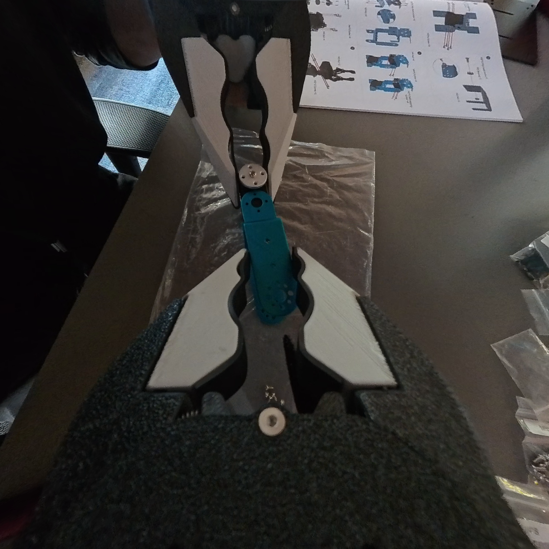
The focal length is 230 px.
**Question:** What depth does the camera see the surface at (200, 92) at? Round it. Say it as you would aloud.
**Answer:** Six inches.

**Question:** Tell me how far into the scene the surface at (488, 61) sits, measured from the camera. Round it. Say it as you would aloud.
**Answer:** Eleven inches.

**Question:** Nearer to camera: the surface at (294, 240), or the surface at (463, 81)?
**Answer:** The surface at (294, 240).

